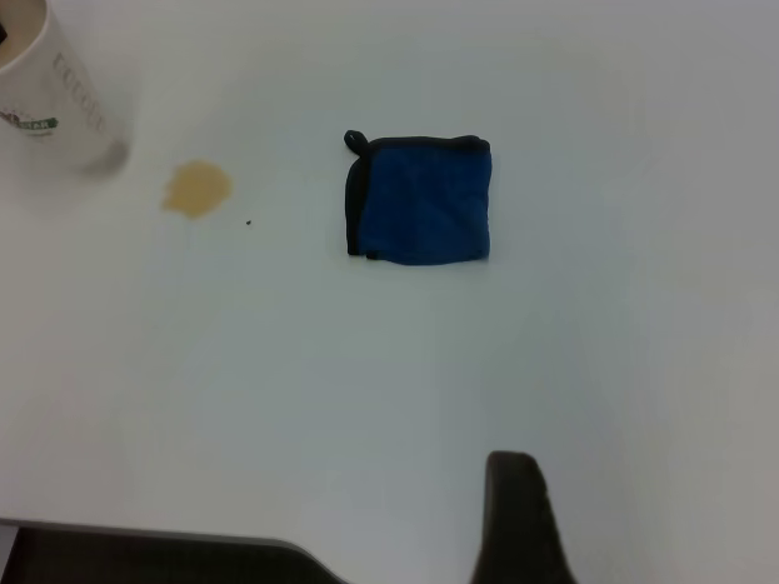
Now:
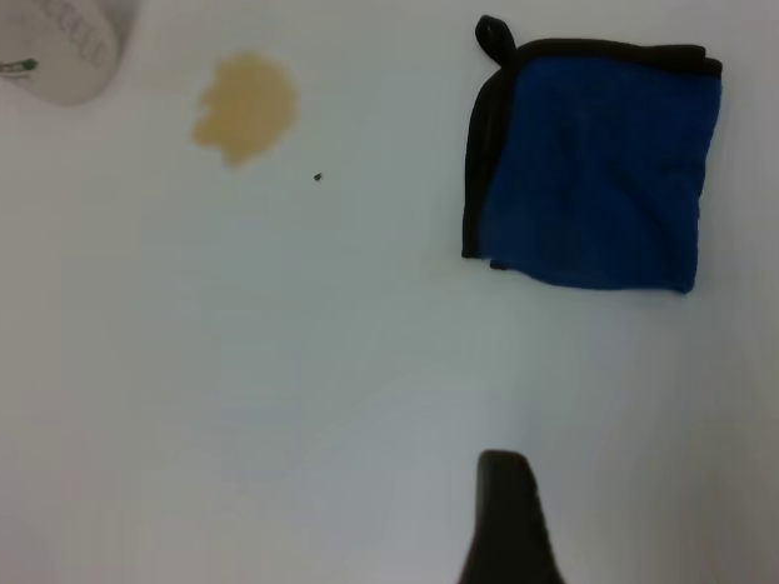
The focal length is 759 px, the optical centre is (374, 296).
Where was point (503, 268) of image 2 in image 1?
[375, 258]
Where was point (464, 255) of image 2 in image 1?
[349, 253]
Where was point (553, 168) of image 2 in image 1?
[398, 200]
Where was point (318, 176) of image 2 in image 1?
[248, 222]
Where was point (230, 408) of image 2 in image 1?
[193, 362]
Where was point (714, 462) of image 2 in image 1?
[520, 351]
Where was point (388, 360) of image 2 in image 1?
[304, 320]
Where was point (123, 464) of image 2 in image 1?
[111, 408]
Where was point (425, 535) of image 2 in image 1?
[339, 421]
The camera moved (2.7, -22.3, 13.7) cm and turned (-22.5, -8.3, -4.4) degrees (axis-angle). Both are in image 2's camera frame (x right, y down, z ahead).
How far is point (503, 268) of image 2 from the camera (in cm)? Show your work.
Match in image 1: (375, 258)
Lens distortion: small
Without the rotation = (375, 258) rotated by (22.5, 8.3, 4.4) degrees = (509, -62)
Disparity in y = -62 - 268 = -330 px
Pixels from centre = -62 - 296 = -358 px
Depth = (focal length · move down - pixels from centre · move ahead) / disparity = (759 · (-22.3) - (-358) · 13.7) / (-330) = (-16925.7 - (-4904.6)) / (-330) = -12021.1 / (-330) = 36.4 cm
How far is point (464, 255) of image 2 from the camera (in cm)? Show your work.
Match in image 1: (349, 253)
Lens distortion: small
Without the rotation = (349, 253) rotated by (22.5, 8.3, 4.4) degrees = (480, -69)
Disparity in y = -69 - 255 = -324 px
Pixels from centre = -69 - 296 = -365 px
Depth = (focal length · move down - pixels from centre · move ahead) / disparity = (759 · (-22.3) - (-365) · 13.7) / (-324) = (-16925.7 - (-5000.5)) / (-324) = -11925.2 / (-324) = 36.8 cm
